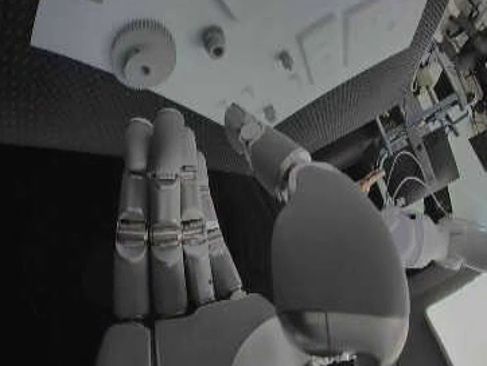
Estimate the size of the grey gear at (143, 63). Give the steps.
Actual size ~ 5.0 cm
Edges: (143, 20), (143, 88)
Size in pixels = 88 - 20 = 68 px
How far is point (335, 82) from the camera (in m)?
0.294
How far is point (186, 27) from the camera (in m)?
0.133
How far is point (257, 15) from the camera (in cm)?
14.3
